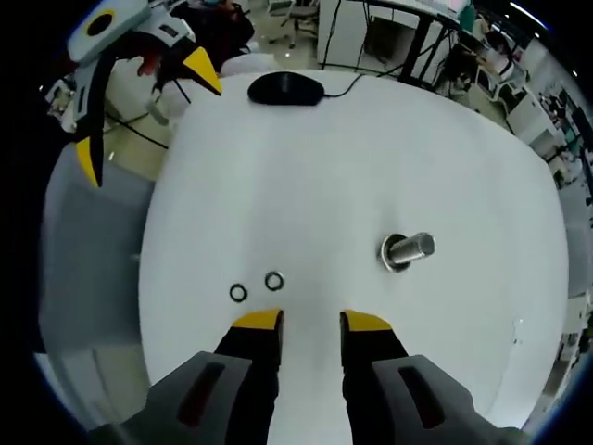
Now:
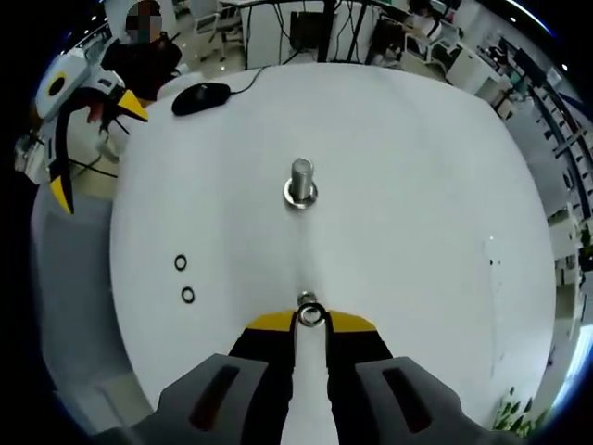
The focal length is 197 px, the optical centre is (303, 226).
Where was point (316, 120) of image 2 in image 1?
[413, 157]
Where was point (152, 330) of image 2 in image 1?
[183, 342]
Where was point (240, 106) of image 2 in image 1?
[331, 112]
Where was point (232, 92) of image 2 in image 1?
[325, 94]
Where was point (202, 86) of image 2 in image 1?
[286, 76]
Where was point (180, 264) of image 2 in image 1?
[235, 288]
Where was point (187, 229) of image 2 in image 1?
[252, 250]
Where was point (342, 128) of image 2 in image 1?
[436, 175]
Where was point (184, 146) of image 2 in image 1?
[260, 144]
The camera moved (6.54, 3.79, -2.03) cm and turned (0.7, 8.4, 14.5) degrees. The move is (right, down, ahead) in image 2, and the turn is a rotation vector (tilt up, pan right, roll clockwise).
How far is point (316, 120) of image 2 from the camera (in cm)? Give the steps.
Same point in image 1: (413, 157)
Lens distortion: too large to triangulate
Estimated depth ≈ 25.7 cm
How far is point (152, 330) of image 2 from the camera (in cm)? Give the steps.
Same point in image 1: (183, 342)
Lens distortion: too large to triangulate
Estimated depth ≈ 16.2 cm
